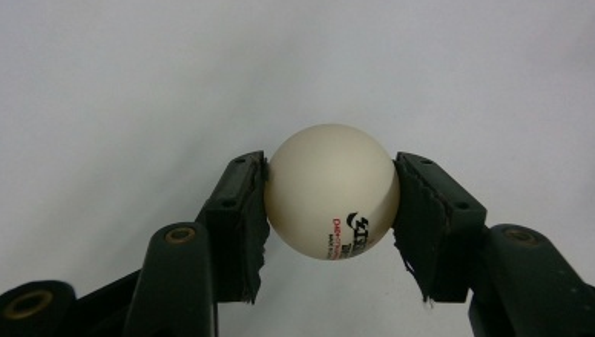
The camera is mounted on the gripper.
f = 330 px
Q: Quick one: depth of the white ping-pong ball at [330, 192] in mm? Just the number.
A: 74
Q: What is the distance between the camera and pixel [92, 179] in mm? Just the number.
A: 177
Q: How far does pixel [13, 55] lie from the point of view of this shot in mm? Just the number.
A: 190
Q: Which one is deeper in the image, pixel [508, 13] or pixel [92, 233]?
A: pixel [508, 13]
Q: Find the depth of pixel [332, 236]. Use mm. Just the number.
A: 75
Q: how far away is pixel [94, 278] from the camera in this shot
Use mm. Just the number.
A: 166
